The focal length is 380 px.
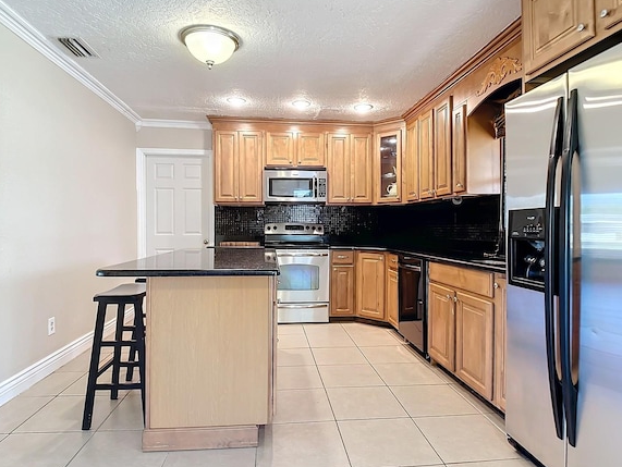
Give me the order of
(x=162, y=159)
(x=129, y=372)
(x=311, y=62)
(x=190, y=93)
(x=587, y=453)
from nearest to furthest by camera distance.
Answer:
(x=587, y=453) → (x=129, y=372) → (x=311, y=62) → (x=190, y=93) → (x=162, y=159)

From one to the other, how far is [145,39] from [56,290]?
1906 mm

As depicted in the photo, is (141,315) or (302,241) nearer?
(141,315)

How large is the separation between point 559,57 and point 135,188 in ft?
13.6

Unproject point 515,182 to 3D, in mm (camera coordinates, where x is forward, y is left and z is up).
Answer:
(1752, -941, 235)

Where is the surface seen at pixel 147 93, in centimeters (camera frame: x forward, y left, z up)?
(359, 155, 133)

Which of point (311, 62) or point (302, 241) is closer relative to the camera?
point (311, 62)

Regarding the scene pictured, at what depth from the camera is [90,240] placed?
331 cm

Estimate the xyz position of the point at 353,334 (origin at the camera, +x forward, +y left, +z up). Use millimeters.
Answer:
(3851, -431, -1031)

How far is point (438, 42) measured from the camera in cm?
260

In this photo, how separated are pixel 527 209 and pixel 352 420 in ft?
4.67

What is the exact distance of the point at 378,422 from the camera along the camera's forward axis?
2083 mm

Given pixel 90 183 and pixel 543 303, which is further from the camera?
pixel 90 183

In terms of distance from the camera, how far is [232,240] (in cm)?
473

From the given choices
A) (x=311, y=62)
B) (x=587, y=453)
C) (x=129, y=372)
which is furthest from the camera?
(x=311, y=62)

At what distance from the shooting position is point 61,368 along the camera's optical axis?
2811 millimetres

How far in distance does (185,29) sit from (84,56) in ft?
3.20

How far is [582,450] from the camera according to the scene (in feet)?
4.55

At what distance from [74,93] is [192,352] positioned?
254 centimetres

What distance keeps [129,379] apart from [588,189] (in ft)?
8.87

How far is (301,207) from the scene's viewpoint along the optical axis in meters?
4.81

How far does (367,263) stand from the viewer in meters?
4.22

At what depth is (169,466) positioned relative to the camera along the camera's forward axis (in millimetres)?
1669
